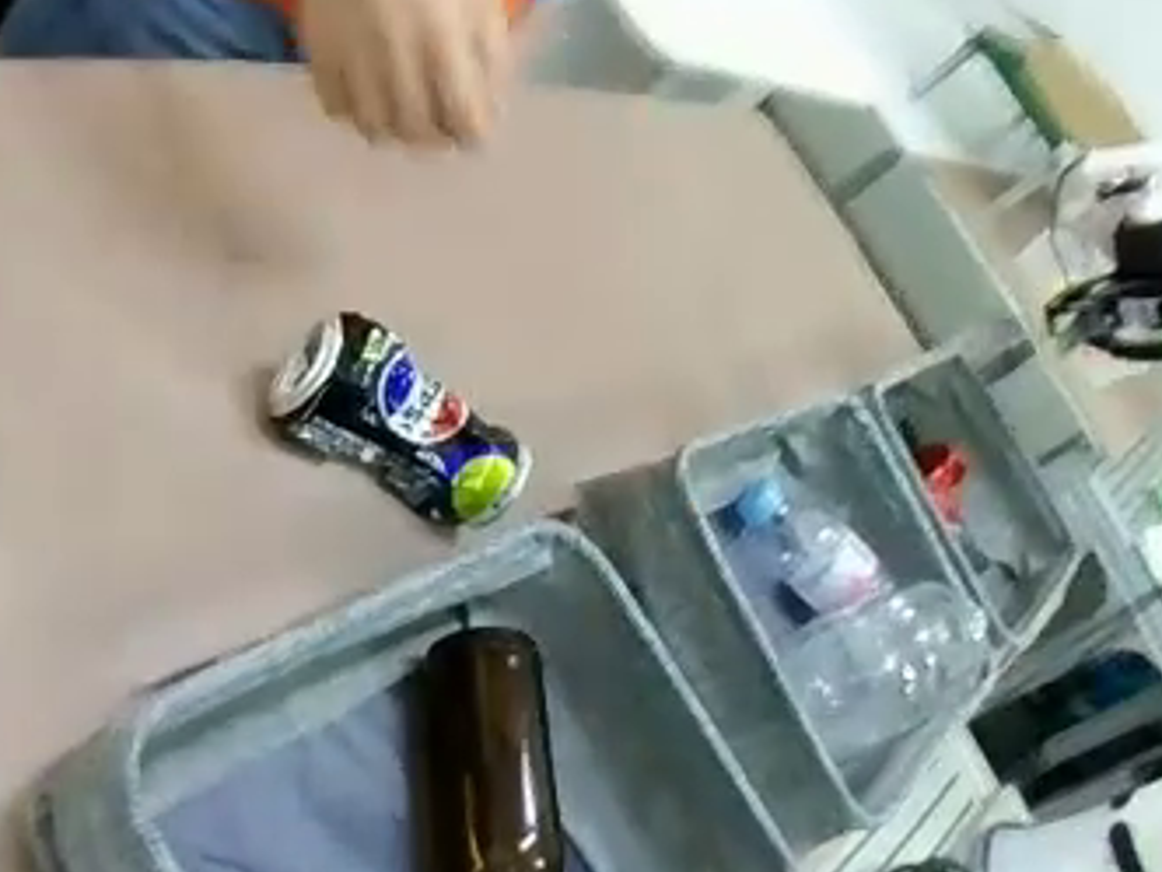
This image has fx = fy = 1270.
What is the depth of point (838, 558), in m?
0.809
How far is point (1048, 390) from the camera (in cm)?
213.6
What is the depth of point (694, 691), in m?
0.642
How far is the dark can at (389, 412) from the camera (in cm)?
62.8
